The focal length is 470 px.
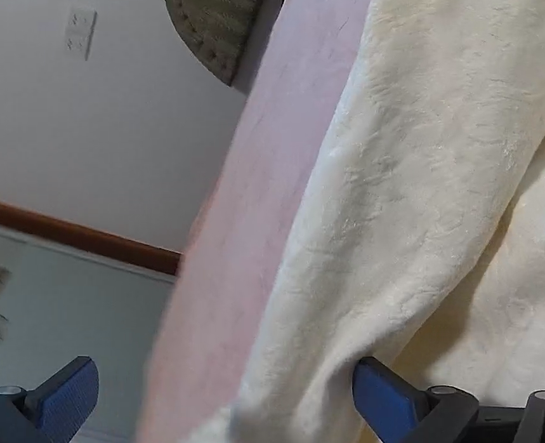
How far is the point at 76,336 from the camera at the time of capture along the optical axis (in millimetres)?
1379

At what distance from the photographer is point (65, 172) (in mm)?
1593

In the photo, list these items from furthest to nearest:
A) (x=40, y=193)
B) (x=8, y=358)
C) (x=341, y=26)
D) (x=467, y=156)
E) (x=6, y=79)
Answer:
(x=40, y=193), (x=6, y=79), (x=8, y=358), (x=341, y=26), (x=467, y=156)

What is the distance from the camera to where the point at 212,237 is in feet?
2.392

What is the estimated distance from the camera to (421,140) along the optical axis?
123 millimetres

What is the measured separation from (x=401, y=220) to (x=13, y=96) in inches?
64.94

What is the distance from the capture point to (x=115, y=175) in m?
1.616

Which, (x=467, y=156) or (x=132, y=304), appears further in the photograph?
(x=132, y=304)

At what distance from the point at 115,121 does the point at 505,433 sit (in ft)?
5.184

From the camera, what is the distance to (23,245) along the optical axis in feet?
5.259

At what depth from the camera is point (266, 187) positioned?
0.489 metres

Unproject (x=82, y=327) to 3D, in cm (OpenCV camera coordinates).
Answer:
(-61.5, 34.2, 142.1)

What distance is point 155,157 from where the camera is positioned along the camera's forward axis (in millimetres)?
1587

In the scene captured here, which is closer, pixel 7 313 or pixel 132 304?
pixel 7 313

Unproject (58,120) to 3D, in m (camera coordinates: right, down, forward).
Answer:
(-0.727, -0.357, 1.488)

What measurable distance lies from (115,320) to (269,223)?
4.048ft

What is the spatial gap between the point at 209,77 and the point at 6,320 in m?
1.010

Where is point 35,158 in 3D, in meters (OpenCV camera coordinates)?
(-0.853, -0.241, 1.555)

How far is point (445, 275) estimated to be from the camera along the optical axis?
0.122 metres

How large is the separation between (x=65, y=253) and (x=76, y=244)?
5.9cm

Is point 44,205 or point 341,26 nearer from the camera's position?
point 341,26

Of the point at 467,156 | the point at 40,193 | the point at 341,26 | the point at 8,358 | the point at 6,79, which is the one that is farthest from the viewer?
the point at 40,193

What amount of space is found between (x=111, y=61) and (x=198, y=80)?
29.0cm
